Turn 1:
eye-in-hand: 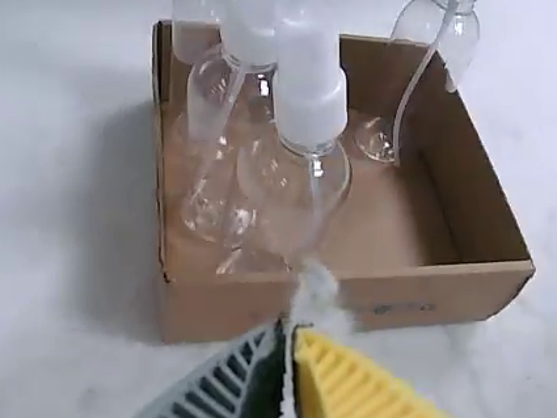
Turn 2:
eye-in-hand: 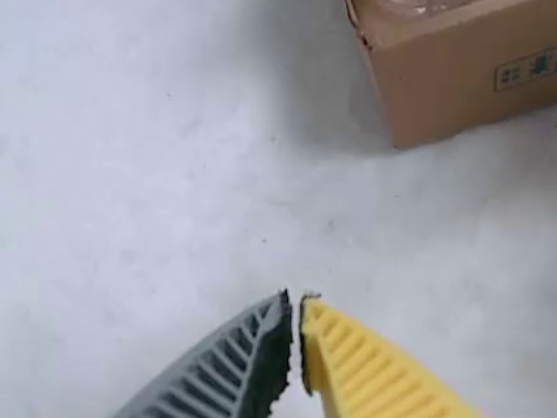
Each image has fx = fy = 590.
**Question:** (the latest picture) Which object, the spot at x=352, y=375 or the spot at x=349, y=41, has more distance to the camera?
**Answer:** the spot at x=349, y=41

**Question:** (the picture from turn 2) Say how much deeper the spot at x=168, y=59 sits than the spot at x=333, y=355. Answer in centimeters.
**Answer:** 20cm

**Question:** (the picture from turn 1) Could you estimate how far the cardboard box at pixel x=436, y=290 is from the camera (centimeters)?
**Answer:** 29cm

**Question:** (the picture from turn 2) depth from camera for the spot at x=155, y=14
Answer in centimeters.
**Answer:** 33cm

